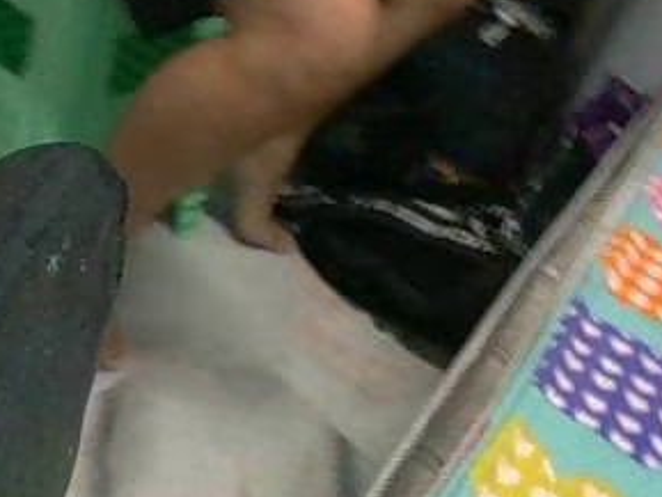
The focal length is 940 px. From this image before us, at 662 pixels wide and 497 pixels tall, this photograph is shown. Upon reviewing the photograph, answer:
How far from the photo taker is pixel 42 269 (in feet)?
0.251

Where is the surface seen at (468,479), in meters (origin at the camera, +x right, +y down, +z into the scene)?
(0.081, 0.135, 0.562)

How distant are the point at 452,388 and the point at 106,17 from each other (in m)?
0.522

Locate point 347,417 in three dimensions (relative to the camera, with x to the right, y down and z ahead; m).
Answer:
(0.021, 0.212, 1.202)

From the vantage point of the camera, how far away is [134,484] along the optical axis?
1.019 meters

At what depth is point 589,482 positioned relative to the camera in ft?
1.899

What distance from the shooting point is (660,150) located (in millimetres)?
1006

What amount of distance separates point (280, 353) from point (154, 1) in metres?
0.521

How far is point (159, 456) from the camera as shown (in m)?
1.055

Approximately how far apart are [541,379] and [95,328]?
1.913ft

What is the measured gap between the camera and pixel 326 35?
0.836 meters

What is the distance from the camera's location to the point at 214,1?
85.3 cm

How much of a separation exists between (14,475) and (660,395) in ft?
2.131

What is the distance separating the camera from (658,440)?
2.080 feet

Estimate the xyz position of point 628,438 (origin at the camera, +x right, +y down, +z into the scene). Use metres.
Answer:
(0.199, 0.126, 0.631)

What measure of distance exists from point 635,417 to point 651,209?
0.308 metres

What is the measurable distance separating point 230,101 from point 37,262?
0.801 m

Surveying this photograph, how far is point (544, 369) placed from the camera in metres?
0.661
